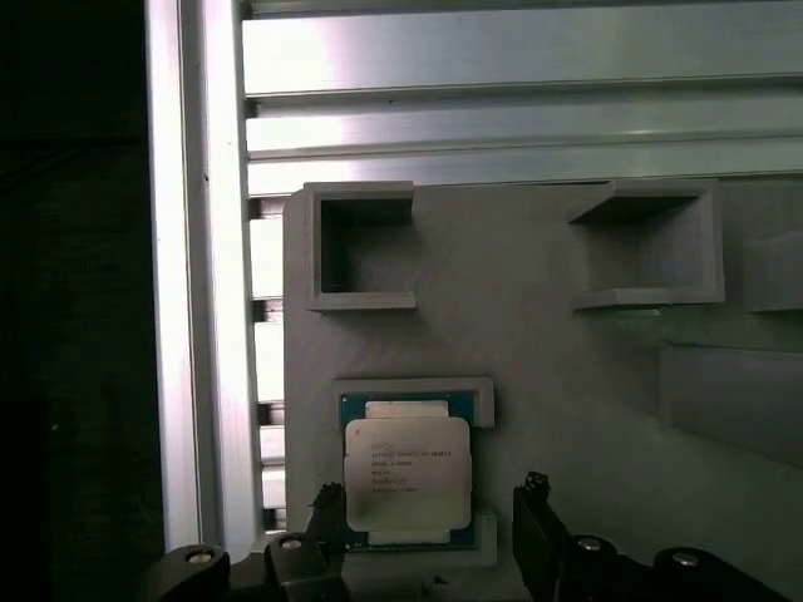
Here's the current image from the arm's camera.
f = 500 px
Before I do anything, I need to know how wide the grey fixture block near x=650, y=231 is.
Around 0.047 metres.

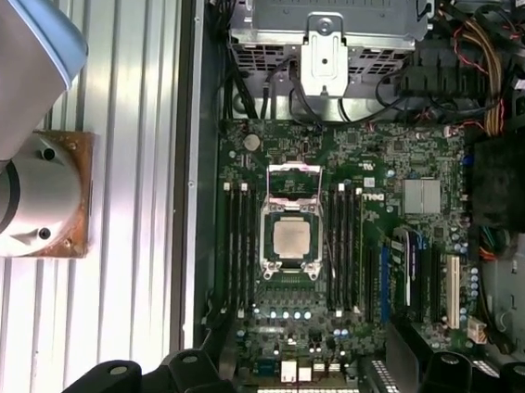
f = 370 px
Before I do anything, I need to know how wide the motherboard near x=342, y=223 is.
Around 0.308 metres.

